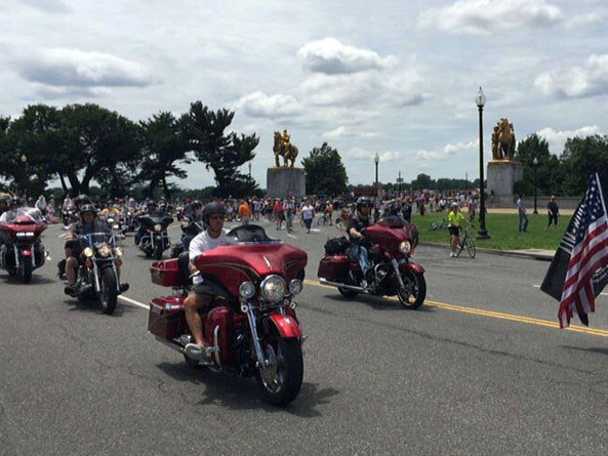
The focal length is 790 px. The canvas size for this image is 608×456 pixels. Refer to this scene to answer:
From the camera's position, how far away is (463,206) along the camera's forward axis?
5668 cm

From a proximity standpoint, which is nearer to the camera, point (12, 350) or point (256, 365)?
point (256, 365)

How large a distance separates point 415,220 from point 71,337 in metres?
45.3

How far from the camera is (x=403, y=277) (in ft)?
40.9

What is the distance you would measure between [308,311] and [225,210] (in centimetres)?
429

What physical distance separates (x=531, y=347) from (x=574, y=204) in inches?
2230

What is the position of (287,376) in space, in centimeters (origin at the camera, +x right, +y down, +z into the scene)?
(-13, 118, 622)

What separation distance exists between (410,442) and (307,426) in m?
0.85

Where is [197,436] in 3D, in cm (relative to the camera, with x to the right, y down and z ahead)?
(-77, 150, 569)

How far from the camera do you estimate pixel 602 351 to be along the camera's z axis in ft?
28.0

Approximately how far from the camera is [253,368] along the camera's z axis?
6766 mm

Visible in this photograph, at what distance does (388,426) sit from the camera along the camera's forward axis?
5811 mm

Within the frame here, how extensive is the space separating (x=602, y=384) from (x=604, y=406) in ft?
2.61

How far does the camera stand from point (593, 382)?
7087 mm

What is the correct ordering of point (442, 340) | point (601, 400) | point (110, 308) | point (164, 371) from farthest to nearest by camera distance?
point (110, 308) → point (442, 340) → point (164, 371) → point (601, 400)

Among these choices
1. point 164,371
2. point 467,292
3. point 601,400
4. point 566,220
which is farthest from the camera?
point 566,220

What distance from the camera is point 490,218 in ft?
172

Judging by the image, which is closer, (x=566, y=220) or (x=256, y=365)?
(x=256, y=365)

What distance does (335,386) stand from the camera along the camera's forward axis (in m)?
7.11

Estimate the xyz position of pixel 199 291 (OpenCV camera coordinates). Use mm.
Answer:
(-956, 583, 7244)

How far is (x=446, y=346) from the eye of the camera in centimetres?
898

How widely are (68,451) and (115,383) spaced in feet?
6.55

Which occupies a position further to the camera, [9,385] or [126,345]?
[126,345]
